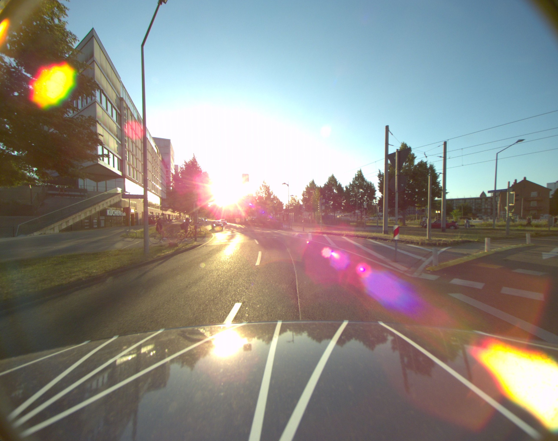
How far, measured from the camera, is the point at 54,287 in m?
4.99

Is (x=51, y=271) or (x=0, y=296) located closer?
(x=0, y=296)

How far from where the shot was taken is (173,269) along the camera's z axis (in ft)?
23.3

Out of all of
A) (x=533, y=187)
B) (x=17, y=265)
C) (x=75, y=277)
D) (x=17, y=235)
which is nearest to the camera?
(x=75, y=277)

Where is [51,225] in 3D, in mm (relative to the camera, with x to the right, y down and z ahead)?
(-24085, 288, 20662)

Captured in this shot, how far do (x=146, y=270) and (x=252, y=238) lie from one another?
994 cm

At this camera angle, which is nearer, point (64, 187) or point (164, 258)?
point (164, 258)

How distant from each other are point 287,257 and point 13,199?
37.2 metres

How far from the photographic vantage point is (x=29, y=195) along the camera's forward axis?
84.6ft

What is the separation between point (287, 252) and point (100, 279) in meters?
7.04

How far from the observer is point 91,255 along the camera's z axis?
953 cm

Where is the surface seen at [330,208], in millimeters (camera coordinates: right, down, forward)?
(14168, -3904, 55107)

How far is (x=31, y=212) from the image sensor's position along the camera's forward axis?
21445 mm

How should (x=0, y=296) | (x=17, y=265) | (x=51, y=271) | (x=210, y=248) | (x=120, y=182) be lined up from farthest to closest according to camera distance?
(x=120, y=182)
(x=210, y=248)
(x=17, y=265)
(x=51, y=271)
(x=0, y=296)

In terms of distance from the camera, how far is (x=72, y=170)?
26.7 ft

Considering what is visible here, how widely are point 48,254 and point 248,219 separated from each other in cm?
3681

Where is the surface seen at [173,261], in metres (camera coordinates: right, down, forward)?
(-4.63, 1.67, 8.51)

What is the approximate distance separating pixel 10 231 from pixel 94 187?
1908 cm

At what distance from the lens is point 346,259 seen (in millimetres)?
7773

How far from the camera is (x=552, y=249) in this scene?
30.2 feet

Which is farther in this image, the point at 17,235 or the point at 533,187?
the point at 533,187

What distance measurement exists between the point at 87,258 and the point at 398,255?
13.9 m

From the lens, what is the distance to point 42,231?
19.5 m
